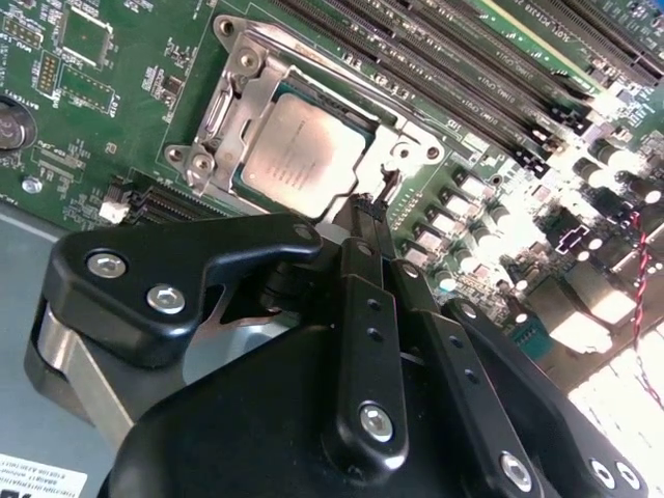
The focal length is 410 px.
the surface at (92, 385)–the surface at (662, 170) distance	22.1 cm
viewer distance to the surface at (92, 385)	6.7 cm
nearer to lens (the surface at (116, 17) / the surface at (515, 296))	the surface at (116, 17)
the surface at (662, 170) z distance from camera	17.7 cm
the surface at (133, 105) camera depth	16.5 cm
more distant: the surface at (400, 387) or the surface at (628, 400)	the surface at (628, 400)
